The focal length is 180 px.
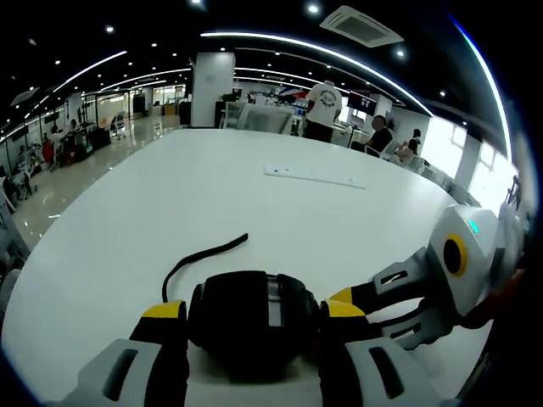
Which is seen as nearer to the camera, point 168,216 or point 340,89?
point 168,216

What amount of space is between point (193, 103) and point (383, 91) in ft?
20.50

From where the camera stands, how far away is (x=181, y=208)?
26.9cm

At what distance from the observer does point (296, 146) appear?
0.71 metres

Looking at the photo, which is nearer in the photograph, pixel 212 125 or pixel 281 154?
pixel 281 154

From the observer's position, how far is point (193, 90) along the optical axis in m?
4.15

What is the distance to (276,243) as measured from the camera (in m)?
0.23

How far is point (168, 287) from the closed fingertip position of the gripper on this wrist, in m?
0.11

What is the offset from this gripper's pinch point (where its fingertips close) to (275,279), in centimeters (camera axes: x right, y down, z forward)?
(0.3, -2.4, -2.4)

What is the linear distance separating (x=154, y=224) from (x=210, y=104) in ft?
18.27

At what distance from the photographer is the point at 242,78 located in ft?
16.92

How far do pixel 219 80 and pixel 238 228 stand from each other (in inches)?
224.76

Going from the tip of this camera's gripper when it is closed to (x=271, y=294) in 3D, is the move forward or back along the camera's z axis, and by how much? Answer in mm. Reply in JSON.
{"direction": "back", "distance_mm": 32}

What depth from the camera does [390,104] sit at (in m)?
4.41

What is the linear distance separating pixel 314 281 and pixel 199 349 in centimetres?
14.1

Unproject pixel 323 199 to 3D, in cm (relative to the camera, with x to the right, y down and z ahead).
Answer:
(12.5, -2.9, 35.2)

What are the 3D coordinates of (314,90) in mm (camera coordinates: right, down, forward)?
(821, -1955, 2276)

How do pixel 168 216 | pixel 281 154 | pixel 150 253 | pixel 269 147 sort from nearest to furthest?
pixel 150 253 < pixel 168 216 < pixel 281 154 < pixel 269 147

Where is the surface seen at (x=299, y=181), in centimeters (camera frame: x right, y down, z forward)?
(8.5, -7.4, 40.7)

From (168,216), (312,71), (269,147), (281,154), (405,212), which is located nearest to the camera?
(168,216)

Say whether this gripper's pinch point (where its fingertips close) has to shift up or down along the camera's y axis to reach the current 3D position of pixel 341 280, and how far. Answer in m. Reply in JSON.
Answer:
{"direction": "down", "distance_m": 0.022}

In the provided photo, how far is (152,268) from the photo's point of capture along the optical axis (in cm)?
17.2

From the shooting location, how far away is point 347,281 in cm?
19.3

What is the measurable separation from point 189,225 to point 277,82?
6996mm

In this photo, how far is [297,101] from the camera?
16.215 ft

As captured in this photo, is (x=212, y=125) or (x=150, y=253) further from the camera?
(x=212, y=125)

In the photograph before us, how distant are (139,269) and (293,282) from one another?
17.6 centimetres
